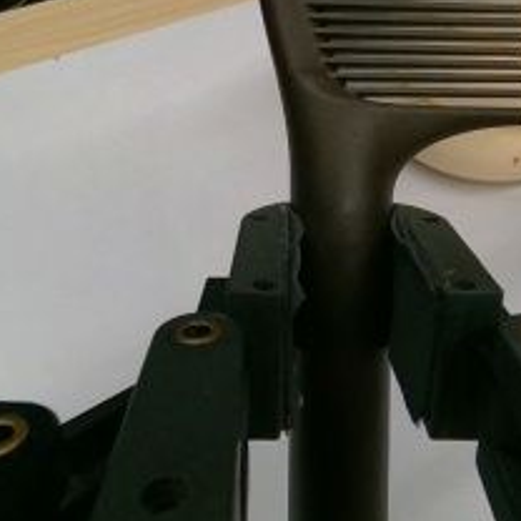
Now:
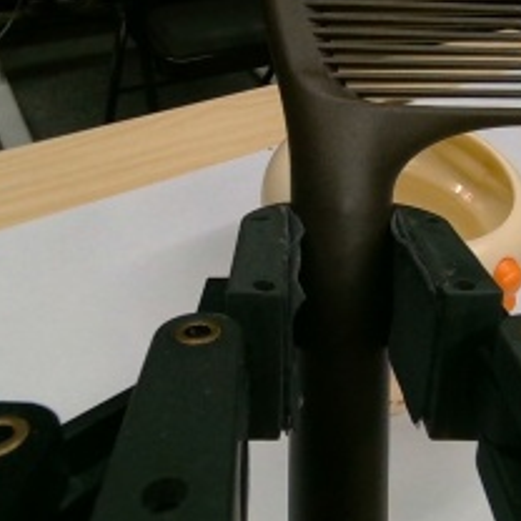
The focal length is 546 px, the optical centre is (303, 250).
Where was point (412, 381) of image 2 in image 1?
on the gripper
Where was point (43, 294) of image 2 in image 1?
[159, 91]
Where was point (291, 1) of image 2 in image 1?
moved
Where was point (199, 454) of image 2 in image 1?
on the gripper
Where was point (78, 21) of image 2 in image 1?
out of view
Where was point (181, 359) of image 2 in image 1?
on the gripper
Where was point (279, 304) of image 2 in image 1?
on the gripper
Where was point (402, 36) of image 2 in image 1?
moved
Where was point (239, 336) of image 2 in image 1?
on the gripper
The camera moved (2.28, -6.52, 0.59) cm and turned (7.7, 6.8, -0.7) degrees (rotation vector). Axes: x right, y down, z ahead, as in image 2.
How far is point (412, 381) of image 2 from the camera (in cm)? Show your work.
Match in image 1: it moves with the camera, so can't triangulate
Estimated depth ≈ 8.7 cm
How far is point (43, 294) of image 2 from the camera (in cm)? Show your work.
Match in image 1: (159, 91)
Lens distortion: small
Corrected for the turn = (159, 91) rotated by (-7.7, -6.8, 0.7) degrees = (94, 161)
Shift in y = 161 - 294 = -133 px
Pixels from centre = 161 - 250 = -89 px
Depth = (focal length * move down - pixels from centre * move ahead) / shift = (546 * (-6.52) - (-89) * 0.59) / (-133) = (-3559.92 - (-52.51)) / (-133) = -3507.41 / (-133) = 26.4 cm
